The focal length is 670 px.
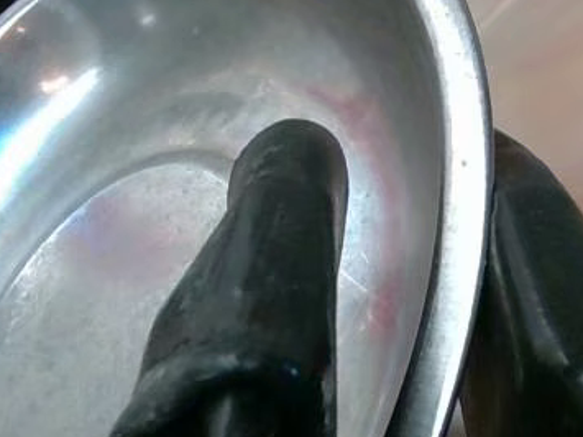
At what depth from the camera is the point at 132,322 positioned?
0.509 ft

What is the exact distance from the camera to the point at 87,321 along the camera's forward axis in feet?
0.539

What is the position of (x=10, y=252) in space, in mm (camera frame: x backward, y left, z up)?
(-196, 78, -10)

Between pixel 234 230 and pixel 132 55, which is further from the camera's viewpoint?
pixel 132 55

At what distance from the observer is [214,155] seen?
16.6 cm

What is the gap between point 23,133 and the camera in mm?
201

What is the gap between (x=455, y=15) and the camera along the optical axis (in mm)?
89

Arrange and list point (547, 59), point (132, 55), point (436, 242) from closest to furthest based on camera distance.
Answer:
point (436, 242) < point (132, 55) < point (547, 59)

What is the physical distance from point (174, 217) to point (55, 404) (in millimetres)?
51

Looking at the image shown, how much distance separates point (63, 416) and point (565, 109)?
168 mm

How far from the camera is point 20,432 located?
157mm

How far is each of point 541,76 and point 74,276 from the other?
16.5 centimetres

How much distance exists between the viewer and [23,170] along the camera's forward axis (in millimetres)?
201

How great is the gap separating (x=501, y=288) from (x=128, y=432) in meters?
0.038

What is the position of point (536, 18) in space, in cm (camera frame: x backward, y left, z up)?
(-26.0, -9.8, 8.0)

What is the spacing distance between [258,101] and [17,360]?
8.8 cm

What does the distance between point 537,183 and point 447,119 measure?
0.043 feet

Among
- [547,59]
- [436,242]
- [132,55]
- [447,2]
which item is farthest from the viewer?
[547,59]

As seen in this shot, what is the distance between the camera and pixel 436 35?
8.8 centimetres

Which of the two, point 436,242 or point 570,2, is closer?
point 436,242

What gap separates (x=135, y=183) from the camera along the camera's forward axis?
18.0cm

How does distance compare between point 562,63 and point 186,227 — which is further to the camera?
point 562,63

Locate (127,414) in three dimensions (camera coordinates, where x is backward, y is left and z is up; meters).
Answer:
(-0.065, 0.016, -0.019)
